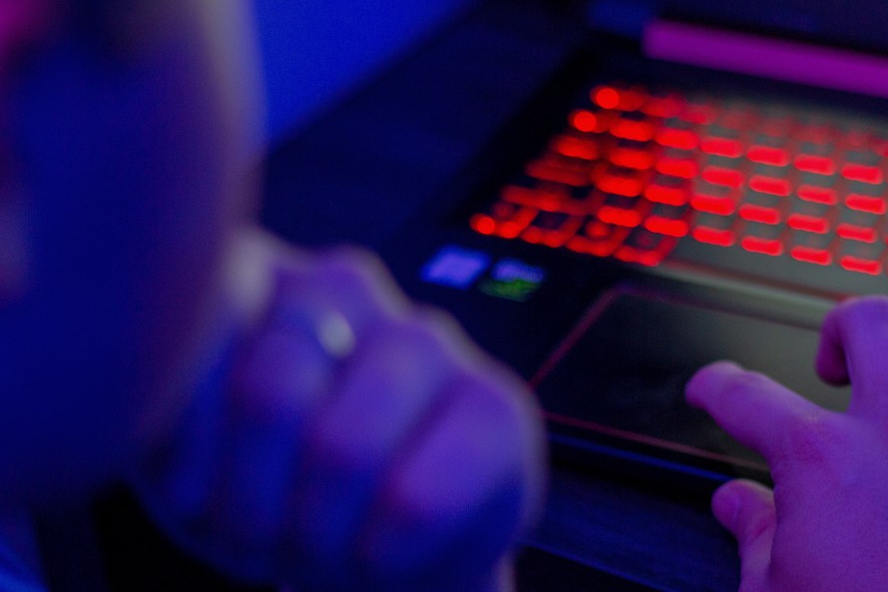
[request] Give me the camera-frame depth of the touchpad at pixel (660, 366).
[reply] 0.532 m
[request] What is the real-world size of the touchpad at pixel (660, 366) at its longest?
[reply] 0.101 m
